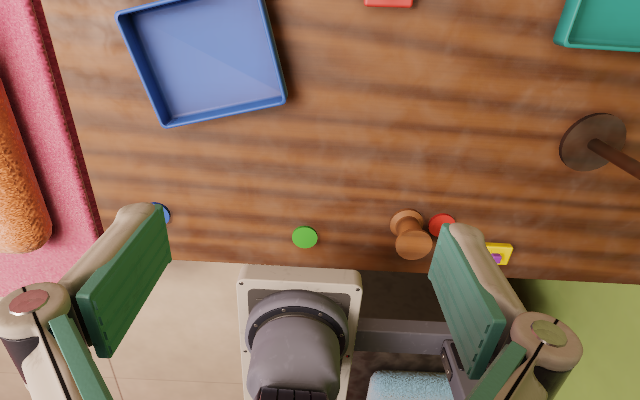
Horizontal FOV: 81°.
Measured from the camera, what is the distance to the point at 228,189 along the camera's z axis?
60.5 centimetres

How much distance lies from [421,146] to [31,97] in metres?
0.87

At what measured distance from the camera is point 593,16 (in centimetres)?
47.1

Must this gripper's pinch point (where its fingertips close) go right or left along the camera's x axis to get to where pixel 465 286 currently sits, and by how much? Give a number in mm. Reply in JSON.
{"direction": "right", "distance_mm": 48}

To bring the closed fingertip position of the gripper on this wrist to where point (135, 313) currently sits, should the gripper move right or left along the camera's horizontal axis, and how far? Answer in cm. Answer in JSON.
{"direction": "left", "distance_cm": 5.0}

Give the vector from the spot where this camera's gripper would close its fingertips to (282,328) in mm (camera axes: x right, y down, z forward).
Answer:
(-36, 131, 287)

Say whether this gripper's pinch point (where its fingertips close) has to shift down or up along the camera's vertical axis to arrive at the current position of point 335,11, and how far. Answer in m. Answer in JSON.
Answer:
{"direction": "up", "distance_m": 0.255}

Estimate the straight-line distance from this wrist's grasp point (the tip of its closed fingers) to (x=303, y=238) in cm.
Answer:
51.2

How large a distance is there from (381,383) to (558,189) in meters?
0.75

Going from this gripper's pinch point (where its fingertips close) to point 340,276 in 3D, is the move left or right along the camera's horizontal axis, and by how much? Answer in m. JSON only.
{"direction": "right", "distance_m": 0.032}

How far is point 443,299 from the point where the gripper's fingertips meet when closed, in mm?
52

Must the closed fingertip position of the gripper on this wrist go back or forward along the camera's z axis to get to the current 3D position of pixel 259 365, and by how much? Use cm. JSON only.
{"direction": "forward", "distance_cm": 26.3}

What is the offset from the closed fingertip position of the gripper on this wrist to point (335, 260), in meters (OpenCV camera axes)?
(0.035, 0.095, 0.540)

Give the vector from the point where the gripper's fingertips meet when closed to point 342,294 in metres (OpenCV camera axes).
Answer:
(0.034, 0.102, 0.324)

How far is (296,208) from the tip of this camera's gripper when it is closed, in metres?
0.49

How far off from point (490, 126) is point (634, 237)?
0.35 metres

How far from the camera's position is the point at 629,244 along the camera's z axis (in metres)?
0.65

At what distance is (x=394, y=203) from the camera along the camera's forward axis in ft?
2.02

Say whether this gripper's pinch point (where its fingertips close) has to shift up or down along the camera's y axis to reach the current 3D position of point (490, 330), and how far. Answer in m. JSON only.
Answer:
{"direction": "down", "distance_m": 0.018}

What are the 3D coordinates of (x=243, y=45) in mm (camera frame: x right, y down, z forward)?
(-101, -204, 493)
